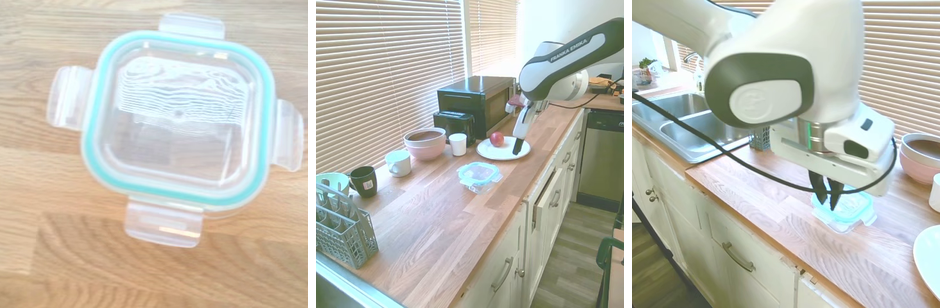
Prompt: Between the surface at 81,34 and the surface at 107,89, how far is it? (Unit: centimetres) Answer in JSON.
Response: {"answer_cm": 11.0}

Prompt: Report the point-to-point distance between the surface at 278,23 and the surface at 250,236. (Unit: centimetres) Answer in JSON.
Response: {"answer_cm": 20.1}

Prompt: Find the depth of the surface at 247,58. (Unit: centimetres) Answer in JSON.
Response: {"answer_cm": 29.5}

Prompt: What's the z-distance of the surface at 278,23 from the camera? (Unit: centimetres) Answer in JSON.
Response: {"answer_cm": 36.7}

Prompt: Estimate the camera's range to the surface at 250,236. (Unit: centimetres) Answer in JSON.
Response: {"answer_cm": 30.7}

Prompt: Roughly how far is the surface at 247,58 from the surface at 259,209 in the actual scene? (Unit: centimetres) Answer in JSON.
Response: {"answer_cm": 11.9}

Prompt: Does the surface at 259,209 lie farther from the camera than the surface at 289,32? Answer in JSON.
Response: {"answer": false}

Prompt: Which has the larger depth value, the surface at 81,34 or the surface at 107,89? Answer in JSON.
Response: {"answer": "surface at 81,34"}

